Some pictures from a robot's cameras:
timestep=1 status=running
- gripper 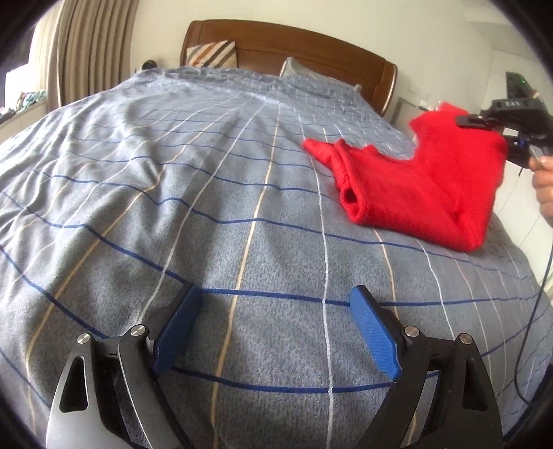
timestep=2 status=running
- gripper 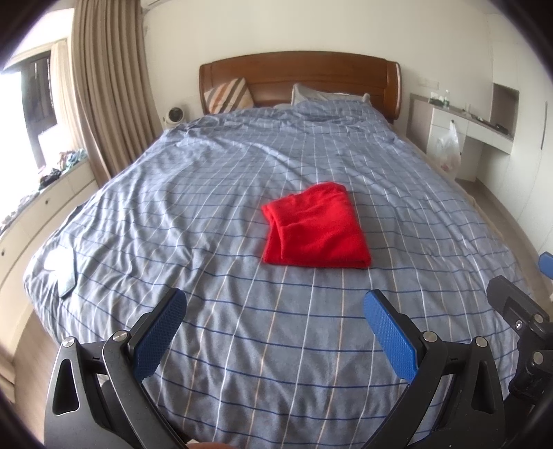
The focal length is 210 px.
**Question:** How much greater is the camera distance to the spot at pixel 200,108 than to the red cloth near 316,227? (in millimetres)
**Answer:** 1394 mm

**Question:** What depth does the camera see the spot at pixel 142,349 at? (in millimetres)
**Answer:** 59 mm

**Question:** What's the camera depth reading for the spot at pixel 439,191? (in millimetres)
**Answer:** 494 mm

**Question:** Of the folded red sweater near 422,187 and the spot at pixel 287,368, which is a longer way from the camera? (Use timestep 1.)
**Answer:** The folded red sweater near 422,187

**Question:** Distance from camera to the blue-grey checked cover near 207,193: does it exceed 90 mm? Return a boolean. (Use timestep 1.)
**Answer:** True

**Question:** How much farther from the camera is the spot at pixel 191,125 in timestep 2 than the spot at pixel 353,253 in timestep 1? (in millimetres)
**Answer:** 987 mm

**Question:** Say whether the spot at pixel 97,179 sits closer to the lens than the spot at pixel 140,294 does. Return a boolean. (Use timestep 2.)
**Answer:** False

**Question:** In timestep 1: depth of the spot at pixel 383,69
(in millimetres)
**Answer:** 1187 mm

